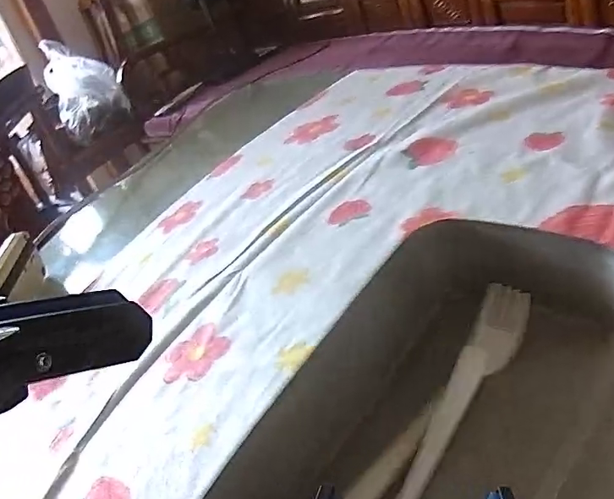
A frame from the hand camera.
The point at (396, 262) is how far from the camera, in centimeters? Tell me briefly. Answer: The range from the camera to the point at (396, 262) is 26.3 centimeters.
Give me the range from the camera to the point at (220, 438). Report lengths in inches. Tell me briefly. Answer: From where the picture was taken, the point at (220, 438) is about 11.2 inches away.
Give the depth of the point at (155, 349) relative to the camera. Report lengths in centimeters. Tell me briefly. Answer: The point at (155, 349) is at a depth of 38.5 centimeters.
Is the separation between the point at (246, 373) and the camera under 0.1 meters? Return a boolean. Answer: False
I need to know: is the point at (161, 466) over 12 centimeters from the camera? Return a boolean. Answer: True
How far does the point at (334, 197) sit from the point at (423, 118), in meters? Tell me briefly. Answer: The estimated distance from the point at (334, 197) to the point at (423, 118) is 0.149 meters.
